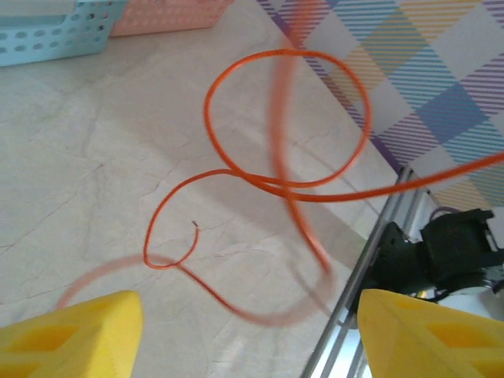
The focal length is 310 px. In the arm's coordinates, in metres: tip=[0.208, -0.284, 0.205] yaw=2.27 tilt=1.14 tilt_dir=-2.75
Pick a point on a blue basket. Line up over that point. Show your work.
Blue basket: at (37, 38)
Going straight down, the gripper lands at: (107, 360)
Gap right in the picture ≈ -0.124 m
Gap up in the picture ≈ 0.233 m
Picture right, in the arm's axes = (cos(yaw), sin(yaw)) = (cos(2.27), sin(2.27)) = (-0.644, 0.765)
Picture up, in the arm's axes = (-sin(yaw), cos(yaw)) = (-0.765, -0.644)
Move = gap right · picture right + gap up · picture up = -0.124 · (-0.644, 0.765) + 0.233 · (-0.765, -0.644) = (-0.098, -0.245) m
Target = tip + move = (0.208, -0.284) + (-0.098, -0.245) = (0.110, -0.529) m
Length of the move = √((-0.098)² + (-0.245)²) = 0.264 m
Lined up before the move (within 0.02 m)? 0.264 ≥ 0.02, so no
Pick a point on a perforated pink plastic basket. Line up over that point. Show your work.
Perforated pink plastic basket: at (146, 16)
Going straight down, the gripper lands at: (107, 360)
Gap right in the picture ≈ -0.052 m, after correcting for the viewing angle (in raw pixels, the point is right of the landing spot)
Gap up in the picture ≈ 0.343 m
Picture right, in the arm's axes = (cos(yaw), sin(yaw)) = (cos(2.27), sin(2.27)) = (-0.644, 0.765)
Picture up, in the arm's axes = (-sin(yaw), cos(yaw)) = (-0.765, -0.644)
Move = gap right · picture right + gap up · picture up = -0.052 · (-0.644, 0.765) + 0.343 · (-0.765, -0.644) = (-0.229, -0.261) m
Target = tip + move = (0.208, -0.284) + (-0.229, -0.261) = (-0.021, -0.545) m
Length of the move = √((-0.229)² + (-0.261)²) = 0.347 m
Lined up before the move (within 0.02 m)? 0.347 ≥ 0.02, so no
